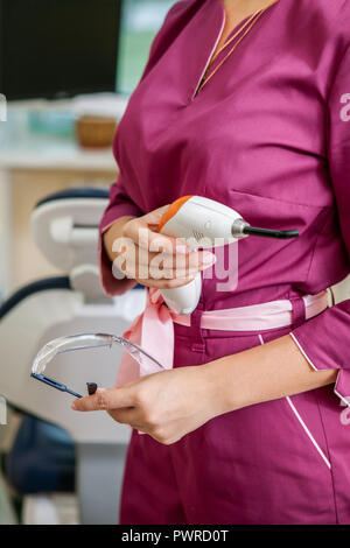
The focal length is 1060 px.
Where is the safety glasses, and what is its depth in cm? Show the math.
Location: (83, 345)
Opposite edges: (33, 363), (139, 346)
Size in pixels = √((139 - 33)² + (363 - 346)²) = 107 px
Real size ≈ 13.5 cm
Distance = focal length × real size / size in pixels = 1060 × 13.5 / 107 = 133.7 cm
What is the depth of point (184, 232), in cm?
123.2
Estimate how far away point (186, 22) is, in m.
1.485
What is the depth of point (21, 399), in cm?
194.6
